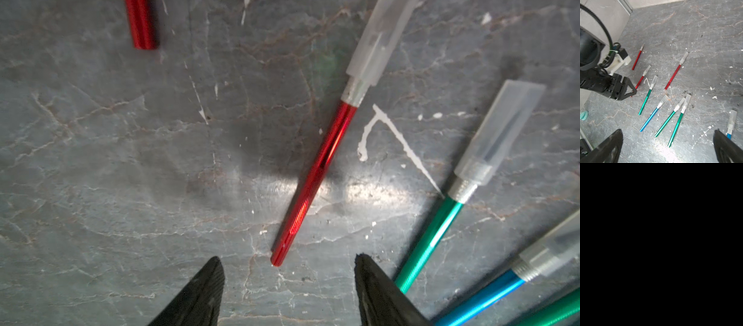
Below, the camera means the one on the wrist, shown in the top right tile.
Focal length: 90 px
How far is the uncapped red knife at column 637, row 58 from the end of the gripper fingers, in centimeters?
38.8
